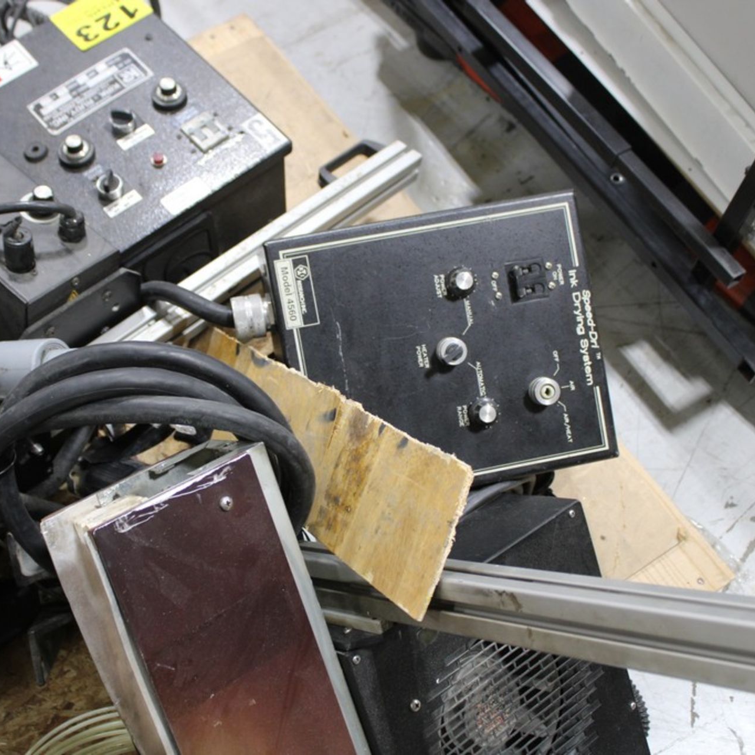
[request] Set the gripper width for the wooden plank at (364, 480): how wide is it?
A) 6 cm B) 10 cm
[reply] B)
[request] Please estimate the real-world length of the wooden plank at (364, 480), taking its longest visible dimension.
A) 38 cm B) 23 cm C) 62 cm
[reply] B)
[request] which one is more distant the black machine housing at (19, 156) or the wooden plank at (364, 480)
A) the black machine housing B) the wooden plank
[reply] A)
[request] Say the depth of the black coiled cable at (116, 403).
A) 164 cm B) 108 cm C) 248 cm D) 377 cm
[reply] B)
